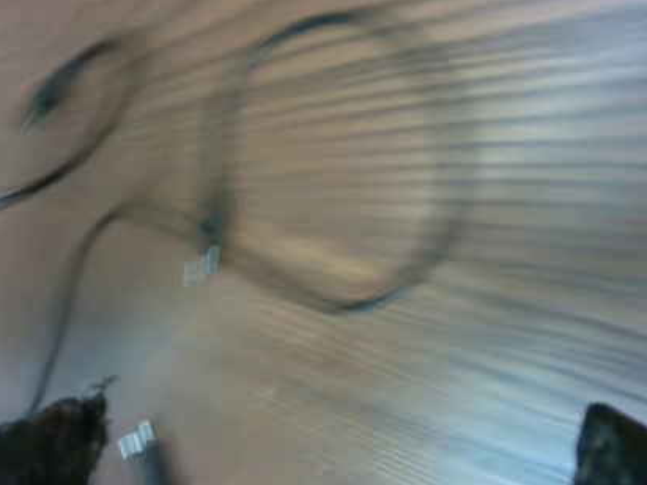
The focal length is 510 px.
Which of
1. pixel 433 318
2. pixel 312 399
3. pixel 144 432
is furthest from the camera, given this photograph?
pixel 144 432

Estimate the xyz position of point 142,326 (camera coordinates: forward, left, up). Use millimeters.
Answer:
(330, 115, -54)

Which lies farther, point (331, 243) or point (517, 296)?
point (331, 243)

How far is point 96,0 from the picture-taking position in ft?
1.008

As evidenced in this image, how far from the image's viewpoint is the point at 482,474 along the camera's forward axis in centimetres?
21.3

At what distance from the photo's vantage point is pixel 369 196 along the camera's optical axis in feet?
0.732

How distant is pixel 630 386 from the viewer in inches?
6.92

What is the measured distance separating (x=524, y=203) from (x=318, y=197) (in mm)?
93

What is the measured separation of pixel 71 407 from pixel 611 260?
0.168 m

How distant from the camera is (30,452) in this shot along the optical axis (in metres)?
0.074

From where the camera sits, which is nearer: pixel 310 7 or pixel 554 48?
pixel 554 48

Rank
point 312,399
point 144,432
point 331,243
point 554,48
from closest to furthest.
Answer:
point 554,48, point 331,243, point 312,399, point 144,432

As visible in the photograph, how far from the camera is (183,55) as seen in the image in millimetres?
273

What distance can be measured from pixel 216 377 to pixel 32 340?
0.207 m

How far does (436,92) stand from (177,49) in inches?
5.96

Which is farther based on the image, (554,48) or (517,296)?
(517,296)

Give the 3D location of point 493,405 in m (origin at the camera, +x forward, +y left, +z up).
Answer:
(0.206, -0.070, -0.067)

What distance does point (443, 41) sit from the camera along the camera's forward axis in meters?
0.195

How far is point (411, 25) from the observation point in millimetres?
201

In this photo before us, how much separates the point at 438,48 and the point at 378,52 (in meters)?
0.026

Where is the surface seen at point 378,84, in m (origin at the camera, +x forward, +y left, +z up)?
(0.213, -0.023, 0.066)

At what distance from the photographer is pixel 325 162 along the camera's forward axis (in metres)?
0.234

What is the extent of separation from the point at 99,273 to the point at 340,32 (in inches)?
9.09
